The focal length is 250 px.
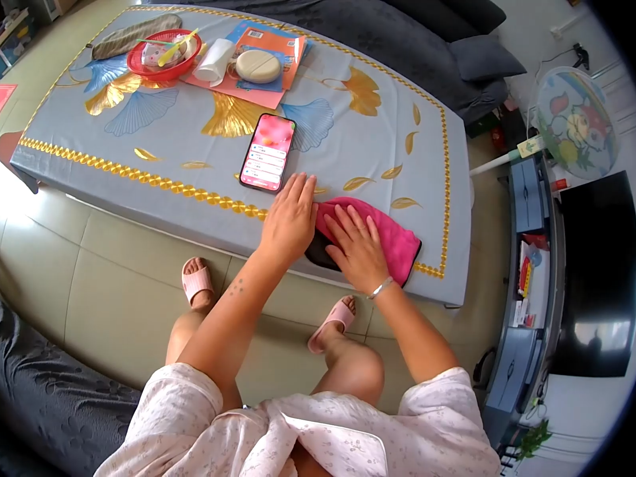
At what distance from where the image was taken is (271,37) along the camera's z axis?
0.484 metres

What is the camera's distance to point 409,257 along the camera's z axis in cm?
50.4

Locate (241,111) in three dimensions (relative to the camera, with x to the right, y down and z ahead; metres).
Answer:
(-0.149, -0.260, 0.434)

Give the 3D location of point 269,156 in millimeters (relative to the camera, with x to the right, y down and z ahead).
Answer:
(-87, -150, 426)

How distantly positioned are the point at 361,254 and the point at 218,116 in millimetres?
384

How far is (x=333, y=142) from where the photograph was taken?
0.493 metres

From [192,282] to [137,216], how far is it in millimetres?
415

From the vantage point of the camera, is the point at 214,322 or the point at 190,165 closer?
the point at 214,322

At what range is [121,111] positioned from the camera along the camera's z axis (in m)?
0.338

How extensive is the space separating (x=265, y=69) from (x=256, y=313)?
475 mm

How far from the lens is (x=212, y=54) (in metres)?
0.379

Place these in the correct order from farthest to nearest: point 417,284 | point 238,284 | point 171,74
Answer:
1. point 417,284
2. point 171,74
3. point 238,284

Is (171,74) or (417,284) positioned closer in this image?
(171,74)

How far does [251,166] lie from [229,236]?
130 mm

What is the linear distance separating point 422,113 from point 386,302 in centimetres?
58.0

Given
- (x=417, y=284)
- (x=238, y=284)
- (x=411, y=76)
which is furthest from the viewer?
(x=411, y=76)

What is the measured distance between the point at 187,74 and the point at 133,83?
0.445ft

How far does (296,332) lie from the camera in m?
0.872

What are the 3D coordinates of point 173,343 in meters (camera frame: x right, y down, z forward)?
(-0.234, 0.178, 0.330)

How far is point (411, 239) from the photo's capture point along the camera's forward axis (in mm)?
512

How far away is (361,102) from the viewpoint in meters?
0.542

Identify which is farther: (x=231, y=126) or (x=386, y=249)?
(x=386, y=249)

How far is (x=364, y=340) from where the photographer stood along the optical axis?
98.6 cm
